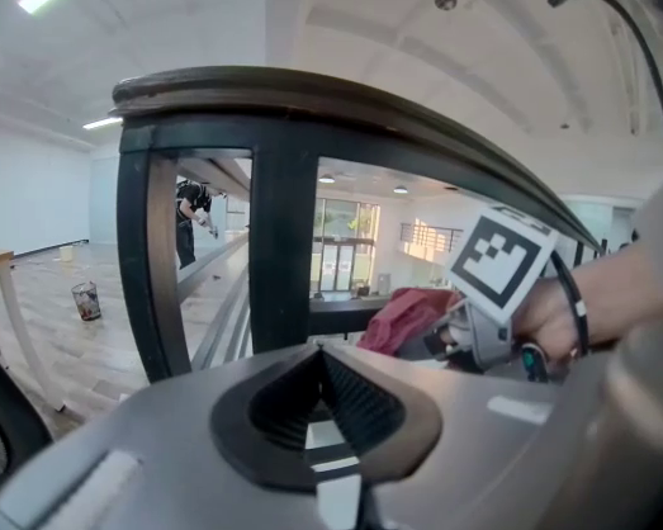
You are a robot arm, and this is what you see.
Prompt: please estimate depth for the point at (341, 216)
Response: 7.8 metres

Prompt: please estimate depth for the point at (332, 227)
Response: 7.8 metres

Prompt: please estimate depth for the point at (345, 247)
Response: 8.2 metres

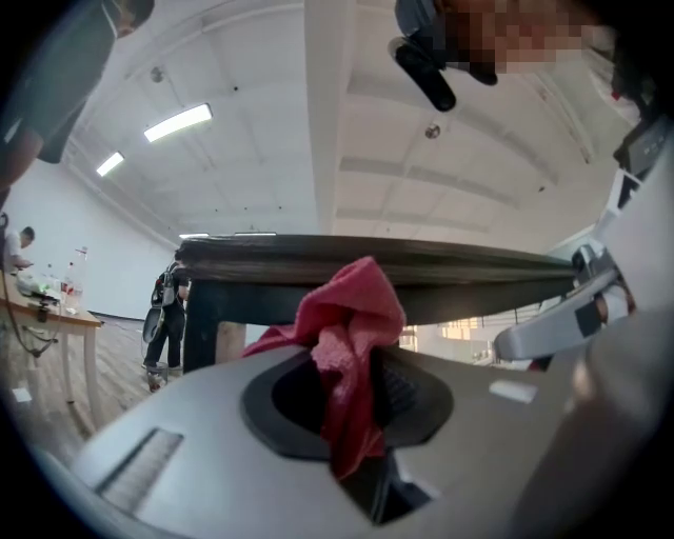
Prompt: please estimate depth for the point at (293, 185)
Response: 3.2 metres

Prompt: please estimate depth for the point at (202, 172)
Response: 2.5 metres

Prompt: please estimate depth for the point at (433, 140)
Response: 1.9 metres

